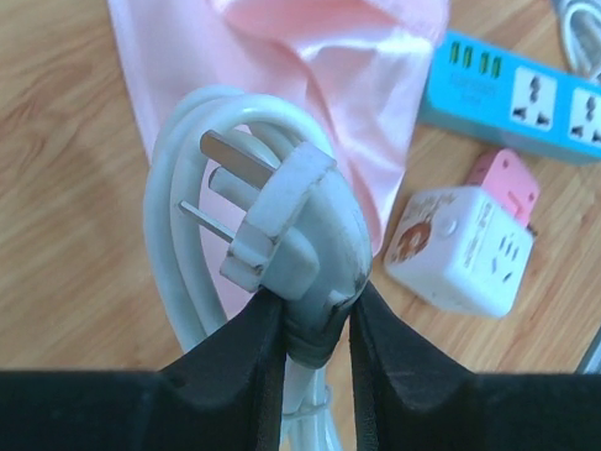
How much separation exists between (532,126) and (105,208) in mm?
255

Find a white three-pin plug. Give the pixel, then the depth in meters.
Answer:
[296,220], 0.122 meters

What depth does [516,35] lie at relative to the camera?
0.39 meters

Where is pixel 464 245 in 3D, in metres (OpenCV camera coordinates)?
(0.086, 0.010, 0.275)

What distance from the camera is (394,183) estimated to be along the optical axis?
305mm

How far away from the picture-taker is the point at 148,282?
24.6 centimetres

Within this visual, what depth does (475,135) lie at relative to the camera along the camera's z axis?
0.35 m

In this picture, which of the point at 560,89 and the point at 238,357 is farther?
the point at 560,89

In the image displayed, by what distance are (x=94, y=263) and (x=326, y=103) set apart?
0.463 ft

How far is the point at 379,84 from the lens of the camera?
11.02 inches

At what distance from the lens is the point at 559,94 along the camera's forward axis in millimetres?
335

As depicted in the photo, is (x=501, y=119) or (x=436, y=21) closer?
(x=436, y=21)

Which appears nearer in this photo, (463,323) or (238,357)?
(238,357)

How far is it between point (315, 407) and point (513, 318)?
0.28 m

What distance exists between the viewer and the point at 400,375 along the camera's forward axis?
0.08m

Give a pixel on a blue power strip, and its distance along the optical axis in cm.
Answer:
[531, 100], 32.7 cm

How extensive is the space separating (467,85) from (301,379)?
9.09 inches

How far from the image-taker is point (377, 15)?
26.4 centimetres

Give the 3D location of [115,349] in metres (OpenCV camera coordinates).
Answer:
(-0.081, 0.054, 0.238)
